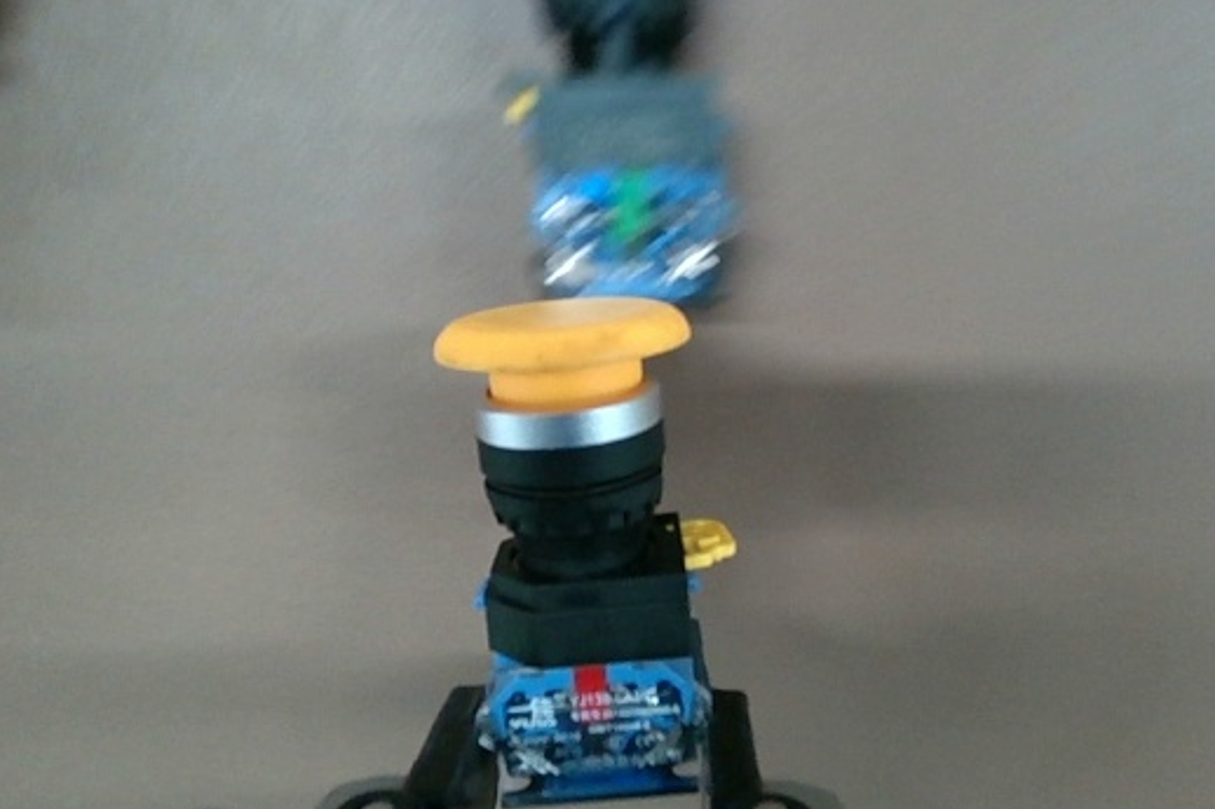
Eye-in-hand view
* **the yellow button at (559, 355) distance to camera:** 123 mm
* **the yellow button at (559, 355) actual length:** 32 mm
